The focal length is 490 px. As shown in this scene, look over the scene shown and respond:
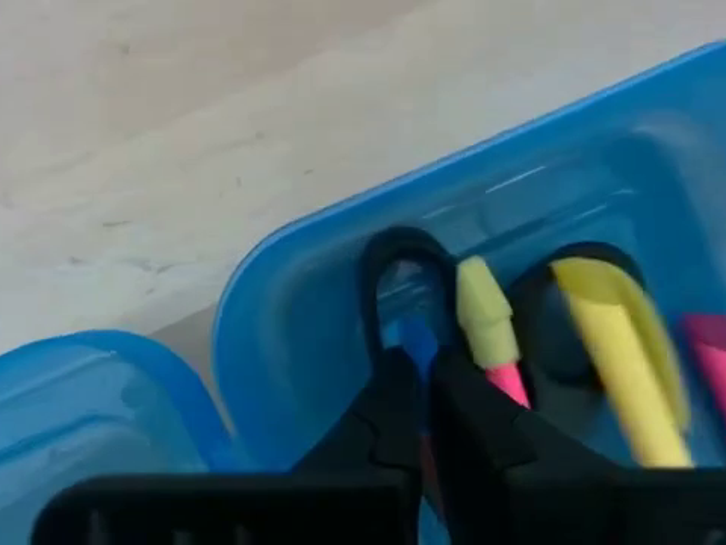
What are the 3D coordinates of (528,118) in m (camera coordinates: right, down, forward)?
(0.043, -0.040, 0.127)

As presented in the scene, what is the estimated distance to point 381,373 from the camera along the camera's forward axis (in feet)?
0.298

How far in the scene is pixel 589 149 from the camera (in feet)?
0.385

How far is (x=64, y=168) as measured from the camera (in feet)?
0.389

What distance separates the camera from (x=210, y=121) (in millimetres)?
121

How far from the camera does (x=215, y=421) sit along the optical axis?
0.379 feet

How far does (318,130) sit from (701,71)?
0.096 metres

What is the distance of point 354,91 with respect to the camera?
0.404 ft

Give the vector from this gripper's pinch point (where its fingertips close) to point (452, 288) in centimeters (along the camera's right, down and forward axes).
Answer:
(1.0, -1.7, 0.5)

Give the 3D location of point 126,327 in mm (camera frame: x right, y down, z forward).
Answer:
(-58, 14, 120)

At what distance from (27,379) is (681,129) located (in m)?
0.165

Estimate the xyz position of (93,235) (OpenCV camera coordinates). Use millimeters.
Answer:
(-66, -9, 119)

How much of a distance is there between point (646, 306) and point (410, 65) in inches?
3.19

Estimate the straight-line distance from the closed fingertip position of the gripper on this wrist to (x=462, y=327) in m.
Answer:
0.014

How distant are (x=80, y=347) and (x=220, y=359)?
3.2cm

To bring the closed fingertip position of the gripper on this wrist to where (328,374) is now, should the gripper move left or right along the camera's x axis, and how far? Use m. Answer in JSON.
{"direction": "left", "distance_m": 0.020}

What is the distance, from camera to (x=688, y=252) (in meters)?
0.120

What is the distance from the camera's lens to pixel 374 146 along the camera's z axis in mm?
124

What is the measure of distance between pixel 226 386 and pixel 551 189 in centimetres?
9.0

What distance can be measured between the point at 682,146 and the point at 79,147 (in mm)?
146

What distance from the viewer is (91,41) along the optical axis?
4.66 inches

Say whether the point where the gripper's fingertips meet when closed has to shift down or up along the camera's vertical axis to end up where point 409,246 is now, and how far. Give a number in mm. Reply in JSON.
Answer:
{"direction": "up", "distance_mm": 26}
